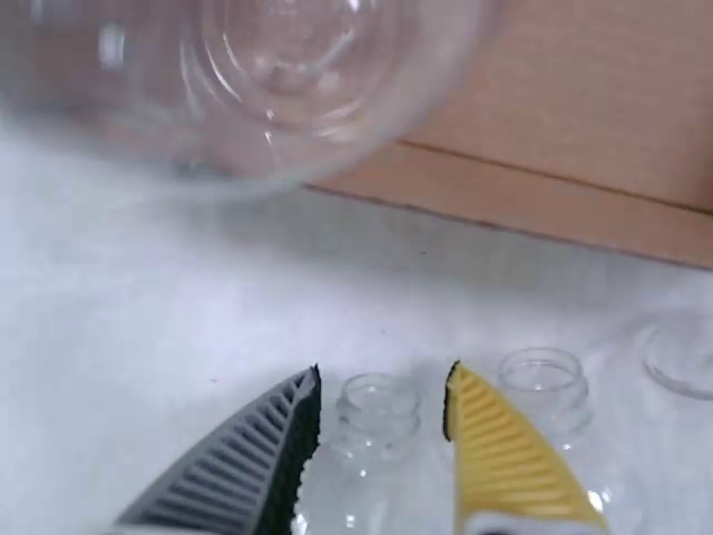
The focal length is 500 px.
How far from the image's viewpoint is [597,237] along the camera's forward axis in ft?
0.41

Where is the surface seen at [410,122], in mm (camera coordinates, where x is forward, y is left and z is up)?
(113, -12, 33)

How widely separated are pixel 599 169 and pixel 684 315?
0.169 feet

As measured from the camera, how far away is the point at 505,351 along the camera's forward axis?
5.45 inches

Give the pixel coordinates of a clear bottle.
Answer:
(378, 420)

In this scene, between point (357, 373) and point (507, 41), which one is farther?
point (357, 373)

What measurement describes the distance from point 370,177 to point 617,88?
0.06 meters

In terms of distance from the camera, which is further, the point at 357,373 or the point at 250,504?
the point at 357,373

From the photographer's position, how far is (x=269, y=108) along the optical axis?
11.1 cm

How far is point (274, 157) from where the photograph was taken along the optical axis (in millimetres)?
115

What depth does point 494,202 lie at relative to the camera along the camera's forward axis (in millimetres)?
121

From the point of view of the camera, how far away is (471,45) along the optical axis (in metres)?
0.11

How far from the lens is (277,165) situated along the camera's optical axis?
116mm

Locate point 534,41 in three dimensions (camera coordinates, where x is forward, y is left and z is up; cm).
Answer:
(10.6, -3.7, 4.8)

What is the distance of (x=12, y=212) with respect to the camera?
4.59 inches

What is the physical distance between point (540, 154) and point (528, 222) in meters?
0.02
